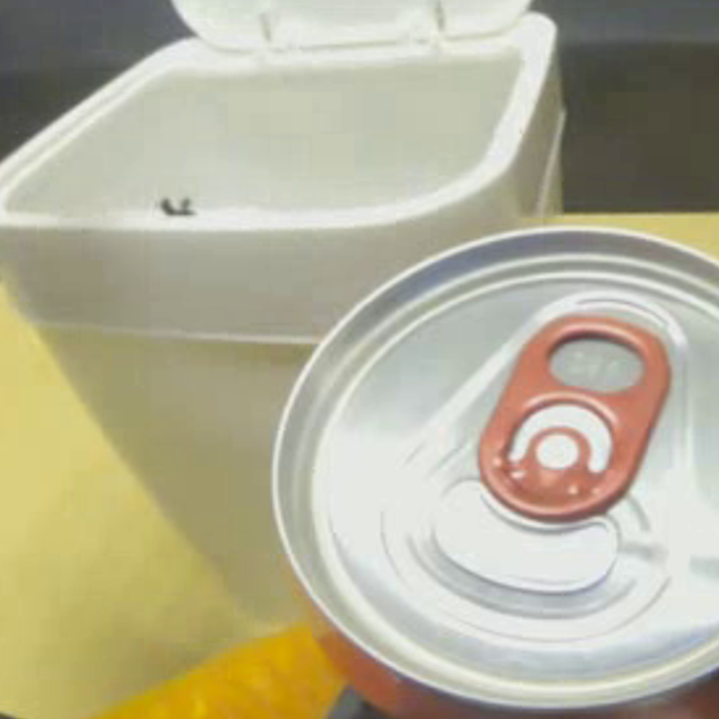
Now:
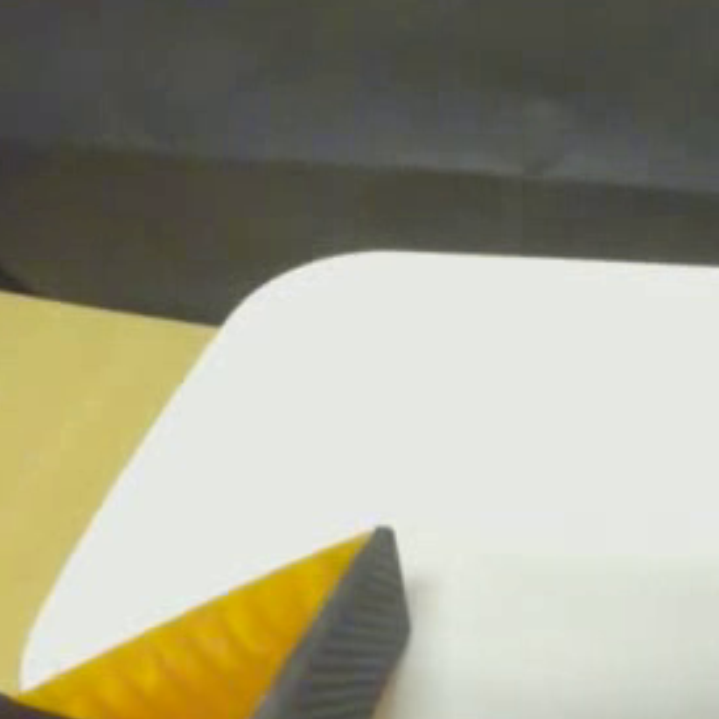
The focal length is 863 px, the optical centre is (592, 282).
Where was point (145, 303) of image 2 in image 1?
hidden
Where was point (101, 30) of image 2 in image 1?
out of view
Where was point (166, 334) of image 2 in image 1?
hidden
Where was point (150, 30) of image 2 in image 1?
out of view
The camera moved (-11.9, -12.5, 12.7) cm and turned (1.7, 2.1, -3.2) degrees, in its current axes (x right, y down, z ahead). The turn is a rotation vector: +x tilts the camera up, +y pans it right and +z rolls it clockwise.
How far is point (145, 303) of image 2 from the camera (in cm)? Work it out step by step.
In image 1: hidden, so can't triangulate
Depth ≈ 67.4 cm
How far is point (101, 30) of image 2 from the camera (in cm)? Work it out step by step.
In image 1: out of view, so can't triangulate
Depth ≈ 52.6 cm
